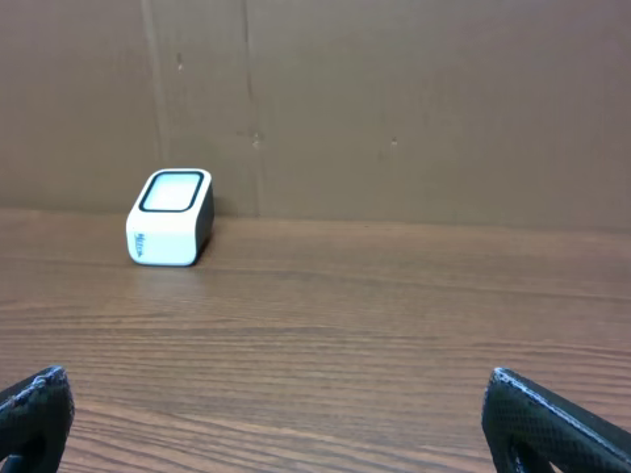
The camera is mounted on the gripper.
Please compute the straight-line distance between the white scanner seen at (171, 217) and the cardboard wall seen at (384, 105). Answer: Around 12.3 in.
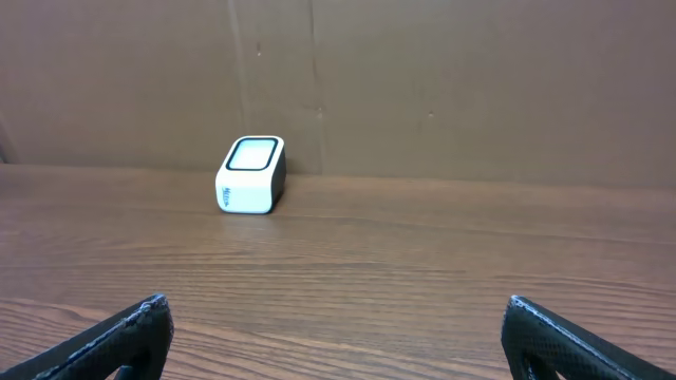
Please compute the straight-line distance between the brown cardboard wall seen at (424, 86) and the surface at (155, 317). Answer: Around 21.7 in.
